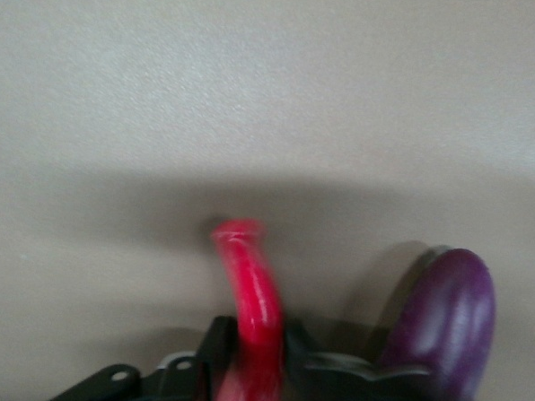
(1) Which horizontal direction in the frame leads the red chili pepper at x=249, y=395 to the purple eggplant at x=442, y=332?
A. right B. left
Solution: A
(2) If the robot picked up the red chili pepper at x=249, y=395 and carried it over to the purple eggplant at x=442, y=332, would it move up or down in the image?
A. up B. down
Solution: A
